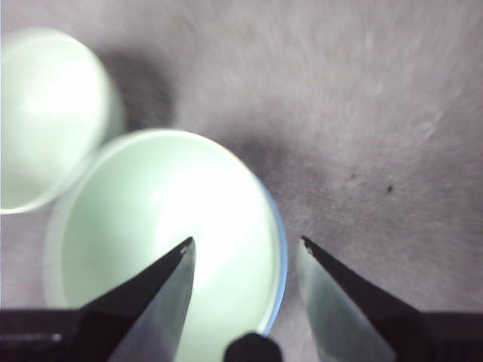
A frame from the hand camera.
how far from the nested green bowl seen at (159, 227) are the gripper tips right now
I need it in centimeters. Answer in a sentence.
=> The separation between the fingertips and the nested green bowl measures 12.2 cm.
